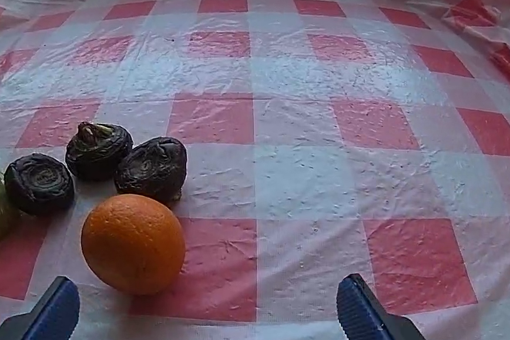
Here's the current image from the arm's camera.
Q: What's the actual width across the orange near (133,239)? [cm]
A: 4.3 cm
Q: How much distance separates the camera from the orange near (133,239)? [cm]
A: 13.5 cm
